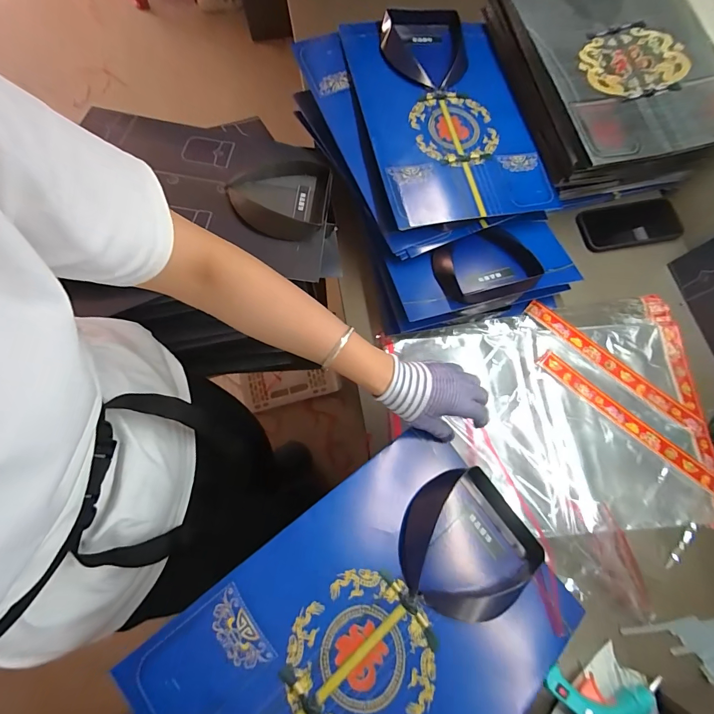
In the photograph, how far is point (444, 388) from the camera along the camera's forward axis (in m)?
0.420

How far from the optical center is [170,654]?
0.317 meters

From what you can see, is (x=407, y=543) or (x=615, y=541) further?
(x=615, y=541)

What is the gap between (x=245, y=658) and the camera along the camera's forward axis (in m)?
0.334

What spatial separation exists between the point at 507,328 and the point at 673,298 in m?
0.293

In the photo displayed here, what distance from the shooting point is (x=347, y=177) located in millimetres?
637

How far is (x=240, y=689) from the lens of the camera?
0.328 meters

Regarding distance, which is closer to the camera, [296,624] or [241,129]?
[296,624]

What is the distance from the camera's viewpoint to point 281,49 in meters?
2.062

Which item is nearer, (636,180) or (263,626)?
(263,626)

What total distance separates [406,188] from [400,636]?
580mm

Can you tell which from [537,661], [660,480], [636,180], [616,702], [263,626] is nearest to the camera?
[263,626]

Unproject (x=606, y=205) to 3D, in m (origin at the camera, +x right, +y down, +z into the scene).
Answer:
(0.457, -0.279, 0.690)

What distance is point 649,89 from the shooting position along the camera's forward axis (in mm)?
589

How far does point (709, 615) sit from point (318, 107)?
94.8 centimetres

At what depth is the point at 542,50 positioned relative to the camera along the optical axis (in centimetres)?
60.0

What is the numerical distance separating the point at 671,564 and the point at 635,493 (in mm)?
99

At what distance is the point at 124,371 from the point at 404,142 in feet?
1.728

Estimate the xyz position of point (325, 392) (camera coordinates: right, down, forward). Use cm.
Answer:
(-11.7, 13.0, 138.7)

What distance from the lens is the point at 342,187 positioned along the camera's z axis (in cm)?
67.4

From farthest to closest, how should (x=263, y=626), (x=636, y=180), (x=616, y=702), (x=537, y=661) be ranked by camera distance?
(x=636, y=180) > (x=616, y=702) > (x=537, y=661) > (x=263, y=626)

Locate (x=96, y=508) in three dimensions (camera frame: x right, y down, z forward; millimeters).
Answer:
(-234, 136, 338)

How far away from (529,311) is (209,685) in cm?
62.3
